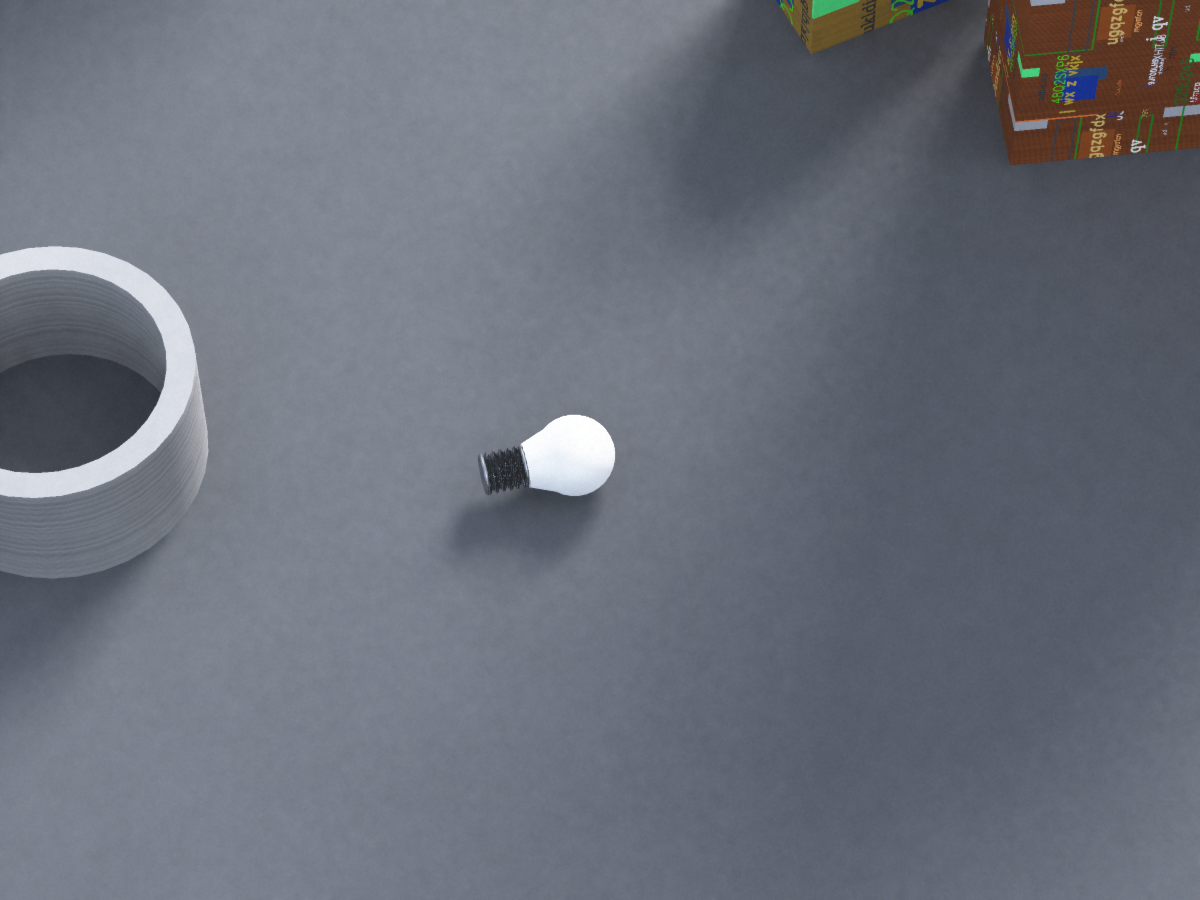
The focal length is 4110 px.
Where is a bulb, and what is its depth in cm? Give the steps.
Pixel: (553, 459)
Endpoints: (478, 455), (614, 455)
Size in pixels = 614 - 478 = 136 px
Actual size ~ 4.3 cm
Distance = focal length * actual size / size in pixels = 4110 * 4.3 / 136 = 129.9 cm
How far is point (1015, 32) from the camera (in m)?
1.34
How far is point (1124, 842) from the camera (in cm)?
124.0
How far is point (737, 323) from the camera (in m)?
1.34
